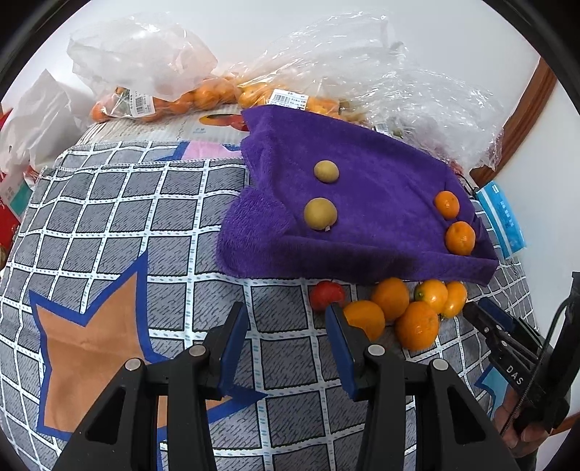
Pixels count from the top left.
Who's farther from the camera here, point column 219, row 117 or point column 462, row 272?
Point column 219, row 117.
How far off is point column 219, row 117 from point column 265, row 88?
Approx. 8.8cm.
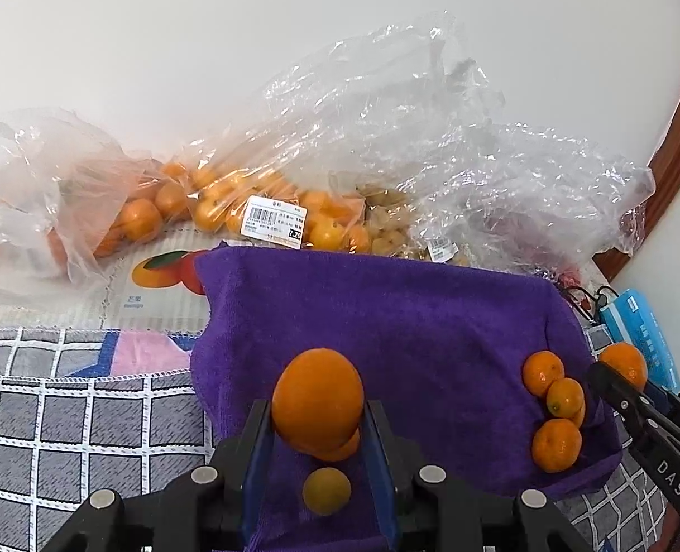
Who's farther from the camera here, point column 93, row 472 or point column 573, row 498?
Point column 573, row 498.
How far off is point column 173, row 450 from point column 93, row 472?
Approx. 5.7cm.
